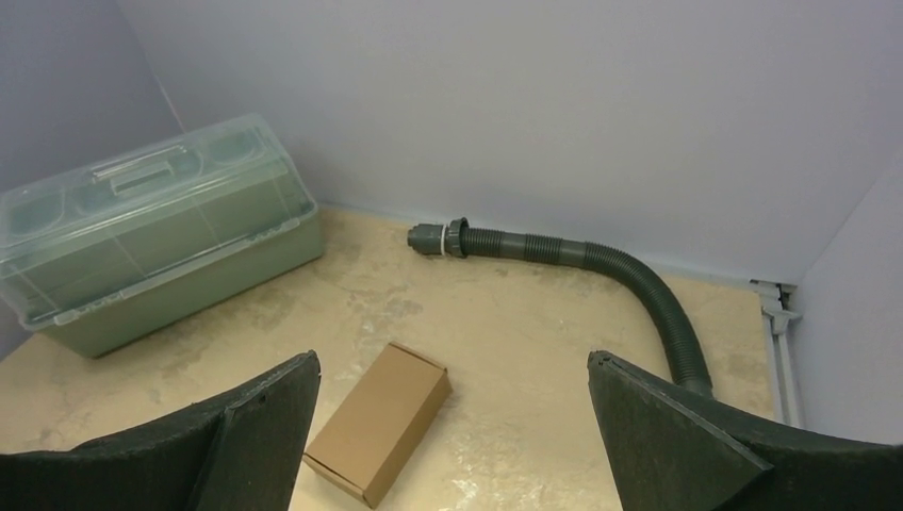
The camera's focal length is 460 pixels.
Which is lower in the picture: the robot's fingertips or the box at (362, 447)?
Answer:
the box at (362, 447)
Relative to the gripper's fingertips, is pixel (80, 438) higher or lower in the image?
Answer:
lower
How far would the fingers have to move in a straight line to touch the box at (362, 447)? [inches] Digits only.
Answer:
17.7
